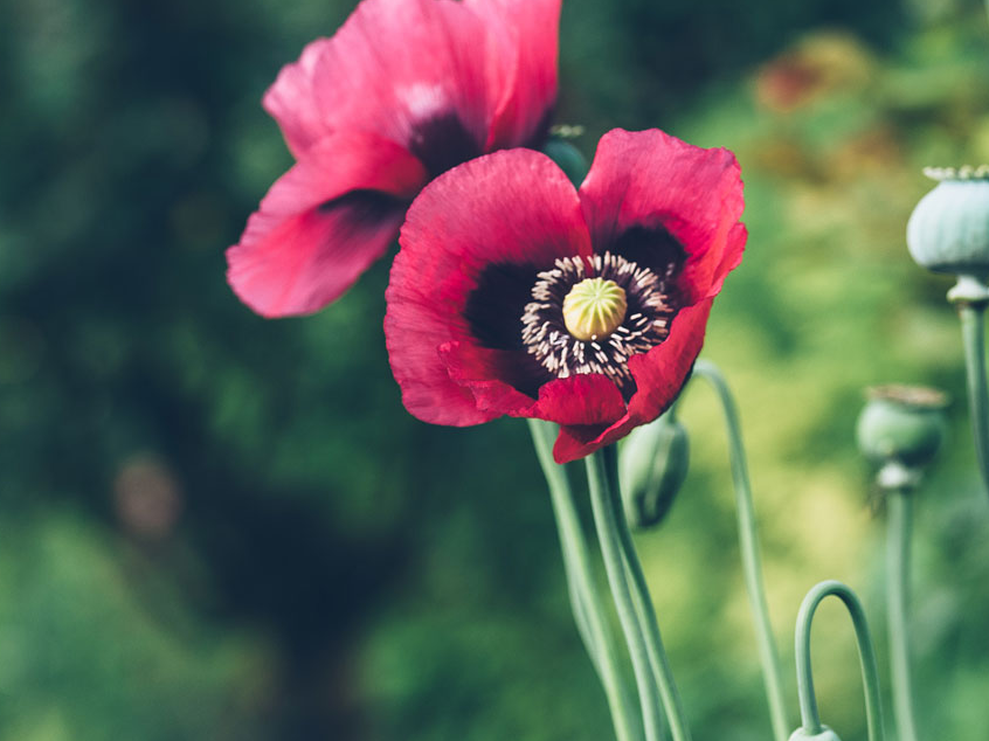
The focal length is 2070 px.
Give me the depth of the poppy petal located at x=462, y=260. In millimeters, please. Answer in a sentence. The depth of the poppy petal located at x=462, y=260 is 481 millimeters.
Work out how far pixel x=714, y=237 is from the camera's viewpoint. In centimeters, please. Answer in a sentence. Pixel x=714, y=237 lies at roughly 48.0 centimeters from the camera.
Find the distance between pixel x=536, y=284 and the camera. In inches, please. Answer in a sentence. Pixel x=536, y=284 appears at a camera distance of 19.9 inches.
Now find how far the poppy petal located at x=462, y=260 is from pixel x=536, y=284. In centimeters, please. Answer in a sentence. The vector from pixel x=536, y=284 to the poppy petal located at x=462, y=260 has a length of 2.9 centimeters.
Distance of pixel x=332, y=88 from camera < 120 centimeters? yes
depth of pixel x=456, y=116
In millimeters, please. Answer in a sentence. The range from the camera to pixel x=456, y=116 is 530 millimeters.
